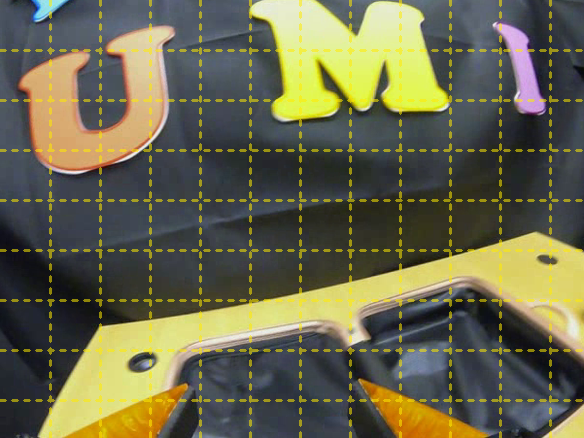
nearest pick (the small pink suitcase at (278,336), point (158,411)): Point (158,411).
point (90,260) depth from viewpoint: 46.7 centimetres.
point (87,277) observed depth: 47.2 centimetres.
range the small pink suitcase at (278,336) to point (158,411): 27.2 centimetres.
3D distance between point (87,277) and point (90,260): 4.0 centimetres.
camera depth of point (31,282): 43.2 centimetres.
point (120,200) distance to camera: 46.2 centimetres.
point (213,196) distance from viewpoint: 49.4 centimetres.
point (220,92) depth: 46.2 centimetres.
